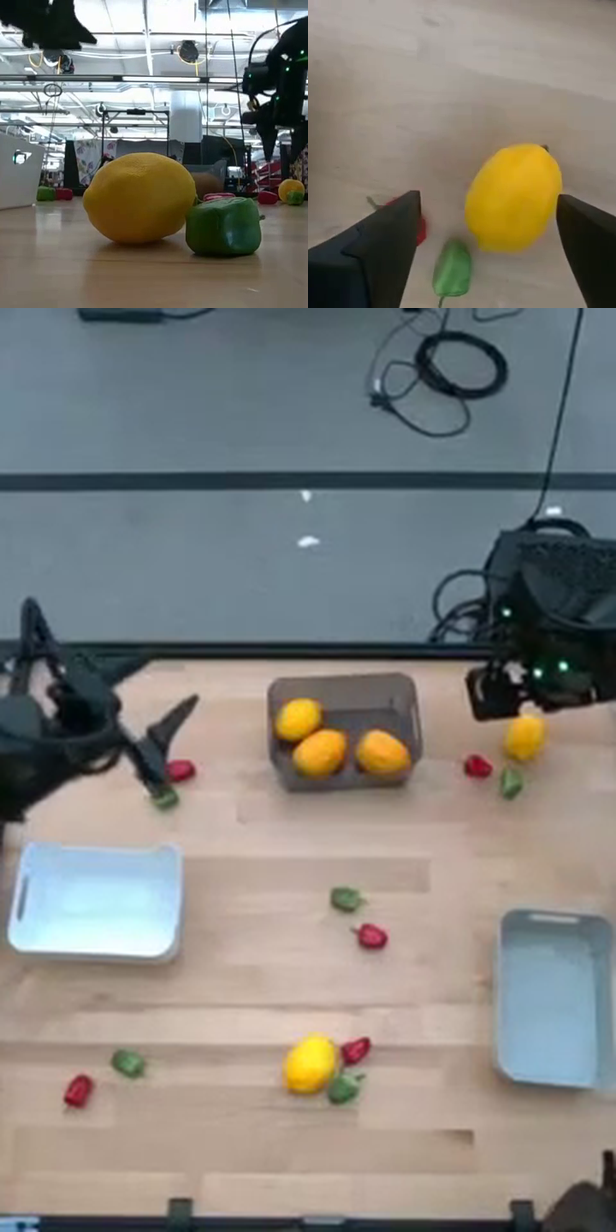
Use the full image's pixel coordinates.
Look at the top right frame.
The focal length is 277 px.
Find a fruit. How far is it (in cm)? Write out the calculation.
Position in the image: (513, 197)
Opposite edges: (513, 146), (513, 251)
Apparent span = 251 - 146 = 105 px
True span ~ 6.4 cm
Distance = focal length * true span / apparent span = 277 * 6.4 / 105 = 16.9 cm
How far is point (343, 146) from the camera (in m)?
0.198
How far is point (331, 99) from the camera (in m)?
0.194
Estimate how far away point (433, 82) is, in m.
0.190
